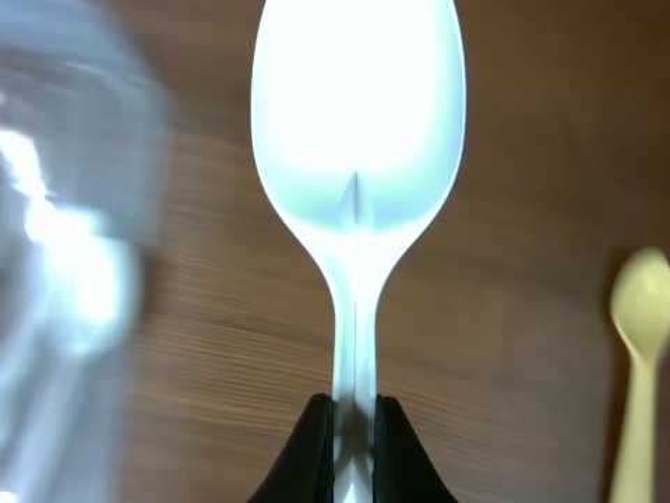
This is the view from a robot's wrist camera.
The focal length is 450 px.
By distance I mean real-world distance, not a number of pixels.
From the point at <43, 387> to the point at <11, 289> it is 55 mm.
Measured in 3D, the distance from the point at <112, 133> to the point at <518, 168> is 229 mm.
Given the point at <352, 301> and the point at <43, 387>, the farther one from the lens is the point at <43, 387>.
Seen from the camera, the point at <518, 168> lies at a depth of 255 mm.
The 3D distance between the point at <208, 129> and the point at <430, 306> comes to 159 mm.
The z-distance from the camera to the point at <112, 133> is 255 mm.
